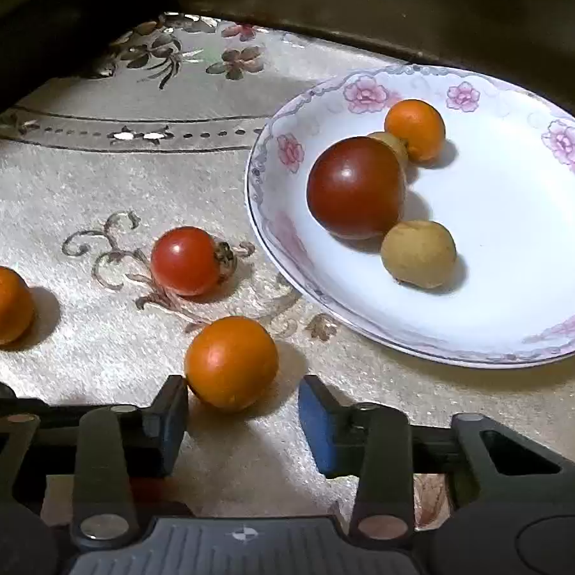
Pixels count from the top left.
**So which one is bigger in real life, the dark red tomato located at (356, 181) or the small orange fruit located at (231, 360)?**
the dark red tomato

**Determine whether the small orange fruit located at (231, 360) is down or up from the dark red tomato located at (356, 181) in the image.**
down

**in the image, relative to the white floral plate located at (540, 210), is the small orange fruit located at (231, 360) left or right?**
left

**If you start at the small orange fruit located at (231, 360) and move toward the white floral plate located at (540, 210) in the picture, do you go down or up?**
up

